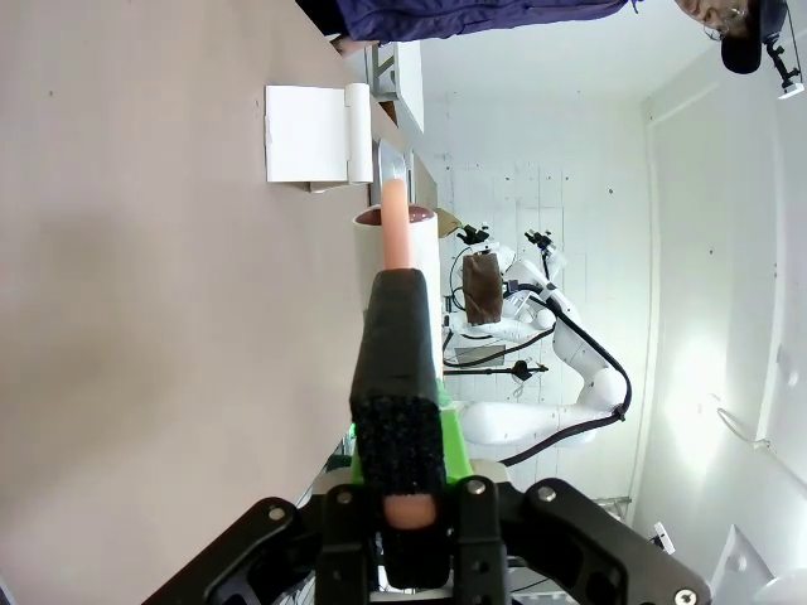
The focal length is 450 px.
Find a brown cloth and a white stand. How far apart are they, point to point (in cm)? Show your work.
Brown cloth: pixel (481, 267), depth ≈ 98.1 cm
White stand: pixel (318, 126), depth ≈ 43.4 cm
Difference in the image plane ≈ 25.9 cm
Depth difference = 98.1 - 43.4 = 54.7 cm
Total distance = √(difference in the image plane² + depth difference²) = √(25.9² + 54.7²) = 60.5 cm
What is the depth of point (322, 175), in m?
0.45
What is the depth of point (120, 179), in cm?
22.1
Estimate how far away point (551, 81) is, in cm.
359.4
